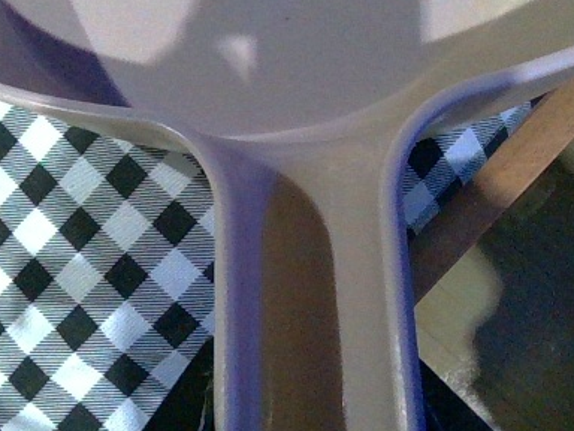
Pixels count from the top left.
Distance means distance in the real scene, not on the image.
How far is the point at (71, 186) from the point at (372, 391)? 12.8 centimeters
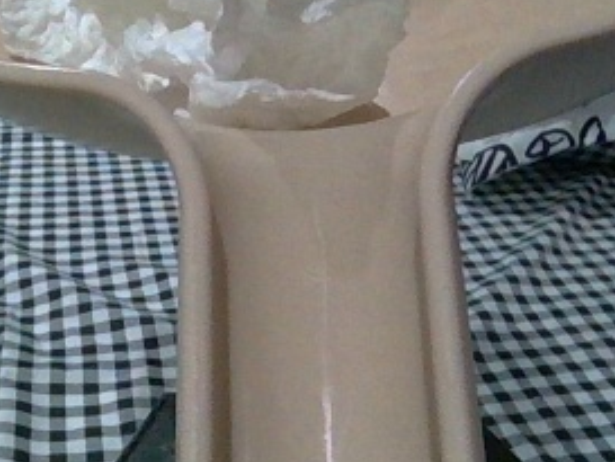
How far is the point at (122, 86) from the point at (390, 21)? 6.1 centimeters
